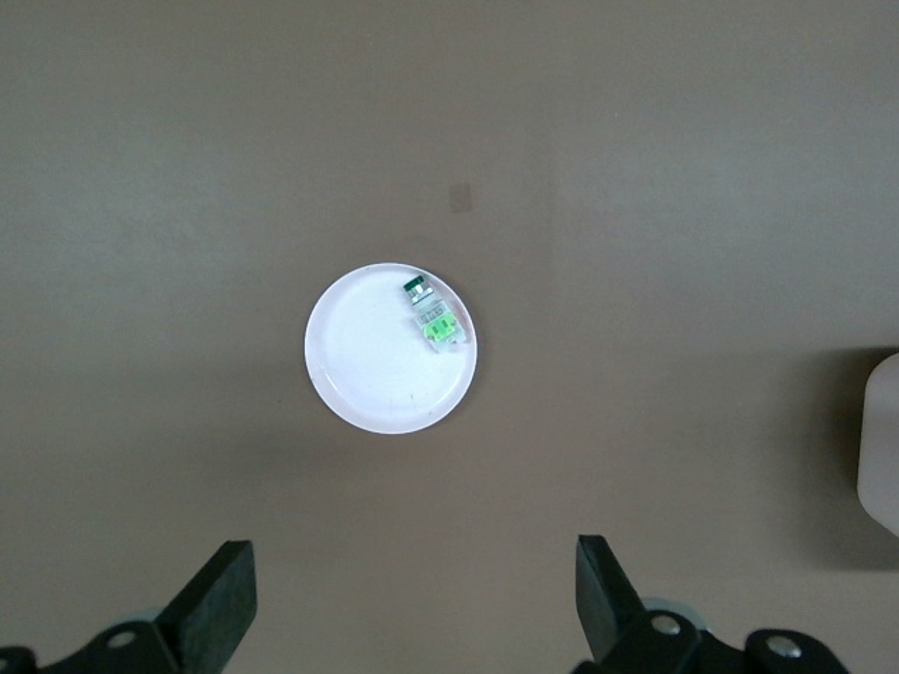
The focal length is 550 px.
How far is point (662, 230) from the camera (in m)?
0.57
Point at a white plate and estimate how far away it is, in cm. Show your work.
Position in the image: (375, 371)
Edges: (305, 348), (476, 348)
Span in pixels = 476 - 305 = 171 px
Real span ≈ 18.5 cm
Depth = focal length · real span / span in pixels = 550 · 18.5 / 171 = 59.5 cm
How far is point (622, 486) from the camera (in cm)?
61.1
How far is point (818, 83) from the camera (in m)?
0.55
